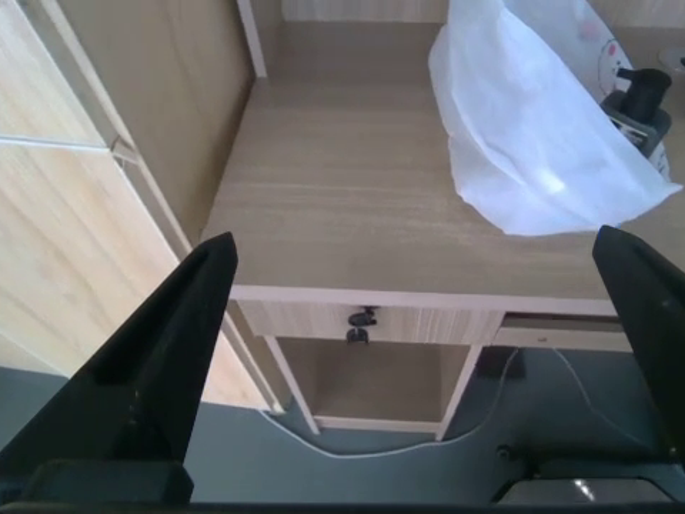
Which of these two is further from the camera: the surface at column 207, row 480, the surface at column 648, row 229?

The surface at column 207, row 480

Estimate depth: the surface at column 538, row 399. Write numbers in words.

One thousand forty-seven millimetres

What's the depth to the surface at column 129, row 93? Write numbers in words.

Four hundred seven millimetres

